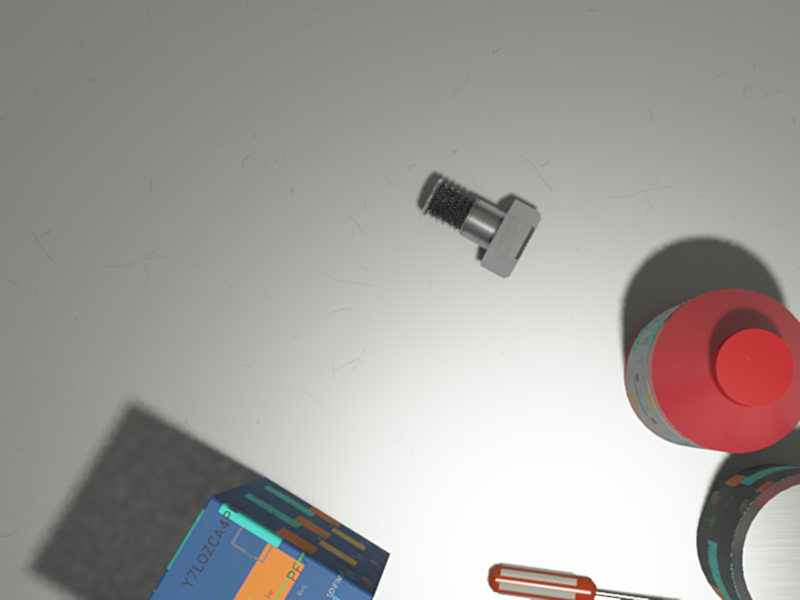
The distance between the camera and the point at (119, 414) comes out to 83.3 centimetres.
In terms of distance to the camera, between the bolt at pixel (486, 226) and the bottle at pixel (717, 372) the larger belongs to the bolt.
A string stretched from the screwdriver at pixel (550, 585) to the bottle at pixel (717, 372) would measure 18.5 centimetres.
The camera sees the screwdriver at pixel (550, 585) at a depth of 80.9 centimetres.
